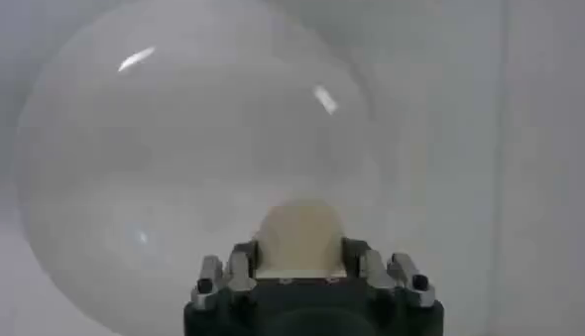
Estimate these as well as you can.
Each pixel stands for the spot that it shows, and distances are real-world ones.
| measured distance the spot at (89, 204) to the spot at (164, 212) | 6.0 centimeters |
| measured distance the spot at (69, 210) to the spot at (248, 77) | 18.9 centimeters |
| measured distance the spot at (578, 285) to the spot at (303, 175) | 38.2 centimeters |
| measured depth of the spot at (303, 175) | 32.5 centimeters |
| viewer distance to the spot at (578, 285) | 40.6 centimeters |
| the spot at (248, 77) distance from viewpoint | 30.0 centimeters |
